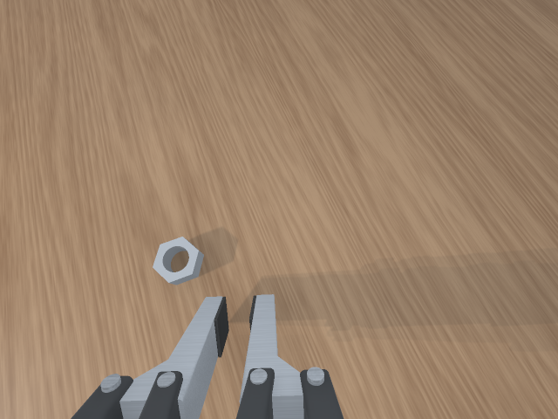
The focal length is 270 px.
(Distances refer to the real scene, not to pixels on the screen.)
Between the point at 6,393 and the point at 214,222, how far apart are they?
114mm

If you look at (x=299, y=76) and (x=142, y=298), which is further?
(x=299, y=76)

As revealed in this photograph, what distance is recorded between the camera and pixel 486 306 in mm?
129

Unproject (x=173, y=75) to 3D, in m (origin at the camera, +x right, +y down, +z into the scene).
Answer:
(-0.072, -0.091, 0.183)

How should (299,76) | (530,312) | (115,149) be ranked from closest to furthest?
(530,312) → (115,149) → (299,76)

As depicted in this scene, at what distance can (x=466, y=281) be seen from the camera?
13.3cm

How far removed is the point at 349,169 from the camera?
0.512 feet

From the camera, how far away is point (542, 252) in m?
0.14

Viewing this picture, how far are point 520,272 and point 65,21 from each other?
33.7 centimetres

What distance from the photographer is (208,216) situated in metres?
0.15

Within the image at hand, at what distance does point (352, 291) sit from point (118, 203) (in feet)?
0.44

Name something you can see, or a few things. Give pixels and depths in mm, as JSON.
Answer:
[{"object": "nut", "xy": [166, 258], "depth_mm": 132}]

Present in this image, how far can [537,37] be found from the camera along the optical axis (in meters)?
0.20

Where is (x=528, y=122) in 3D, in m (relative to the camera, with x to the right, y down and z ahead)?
(0.155, -0.054, 0.167)

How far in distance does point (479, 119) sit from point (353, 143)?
83 mm

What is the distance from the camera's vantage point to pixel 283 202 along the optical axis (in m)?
0.15

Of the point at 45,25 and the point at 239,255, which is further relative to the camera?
the point at 45,25

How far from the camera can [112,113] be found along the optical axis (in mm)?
172
